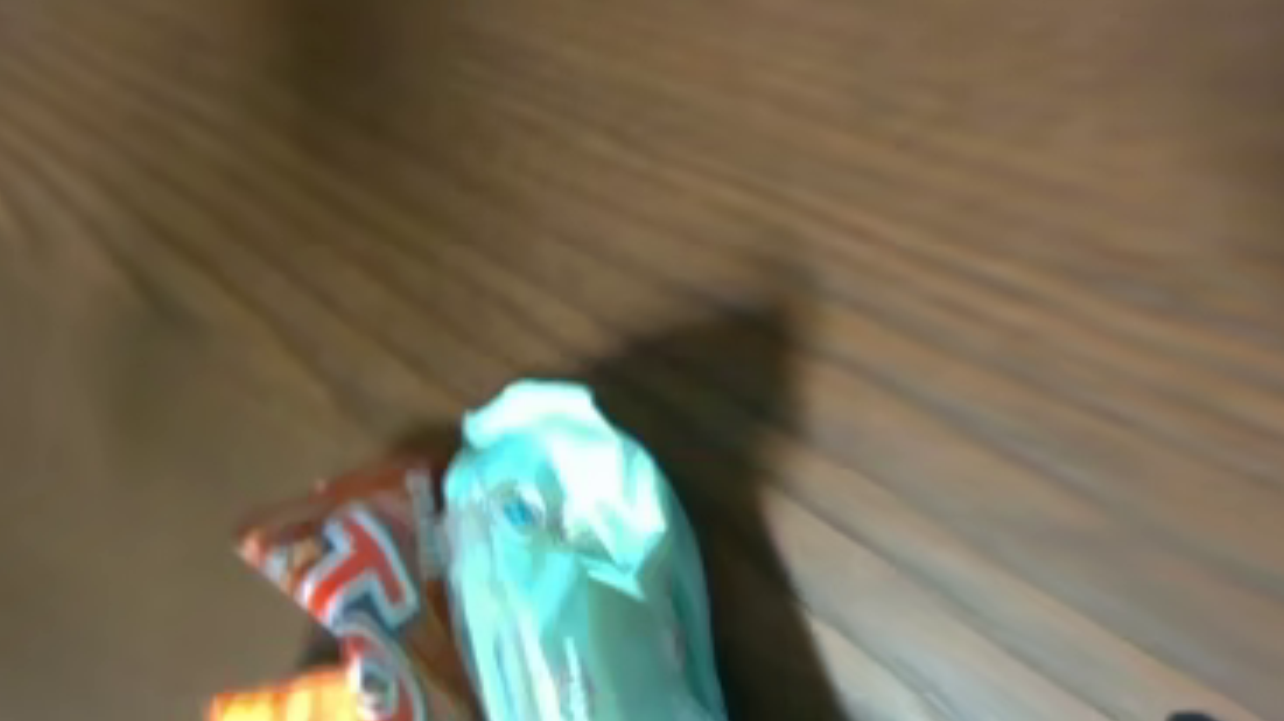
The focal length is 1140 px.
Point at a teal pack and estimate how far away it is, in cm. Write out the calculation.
Position in the image: (575, 565)
Endpoints: (486, 716), (712, 652)
Size in pixels = √((712 − 486)² + (716 − 652)²) = 235 px
True size ≈ 4.8 cm
Distance from the camera = focal length × true size / size in pixels = 1140 × 4.8 / 235 = 23.3 cm
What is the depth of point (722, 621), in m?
0.244
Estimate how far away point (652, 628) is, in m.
0.219
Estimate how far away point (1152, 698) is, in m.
0.200
